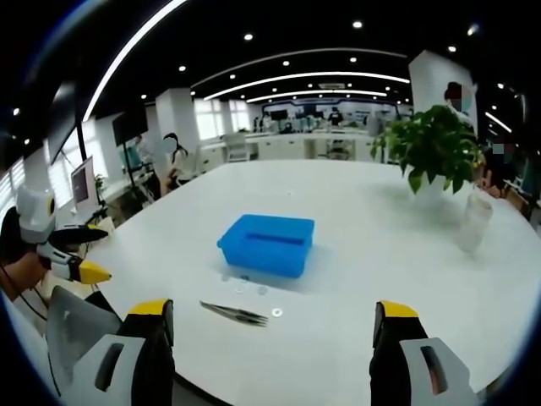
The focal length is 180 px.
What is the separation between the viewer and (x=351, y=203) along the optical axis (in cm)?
51.2

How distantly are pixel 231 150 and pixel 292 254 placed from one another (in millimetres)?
3044

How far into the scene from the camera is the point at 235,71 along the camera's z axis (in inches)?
127.74

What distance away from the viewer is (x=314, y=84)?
425.9 centimetres

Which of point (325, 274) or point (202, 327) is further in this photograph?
point (325, 274)

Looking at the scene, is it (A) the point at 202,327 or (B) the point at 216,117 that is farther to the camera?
(B) the point at 216,117

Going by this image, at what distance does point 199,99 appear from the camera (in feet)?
14.03

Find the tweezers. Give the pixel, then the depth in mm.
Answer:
[235,314], 246 mm

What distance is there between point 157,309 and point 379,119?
352.2cm

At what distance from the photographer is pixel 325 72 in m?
3.29

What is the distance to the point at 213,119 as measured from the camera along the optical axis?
486.5 cm

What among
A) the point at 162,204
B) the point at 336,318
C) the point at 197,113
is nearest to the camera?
the point at 336,318

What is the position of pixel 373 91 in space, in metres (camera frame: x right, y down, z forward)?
(3.073, -3.837, 3.796)

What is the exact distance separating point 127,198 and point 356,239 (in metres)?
2.72

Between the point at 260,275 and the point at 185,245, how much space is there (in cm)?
23.1

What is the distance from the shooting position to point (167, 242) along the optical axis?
0.44 m

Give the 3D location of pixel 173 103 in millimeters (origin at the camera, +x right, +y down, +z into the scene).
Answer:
(-2283, -2639, 3056)

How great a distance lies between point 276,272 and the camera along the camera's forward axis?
0.31m

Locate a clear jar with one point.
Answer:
(472, 222)
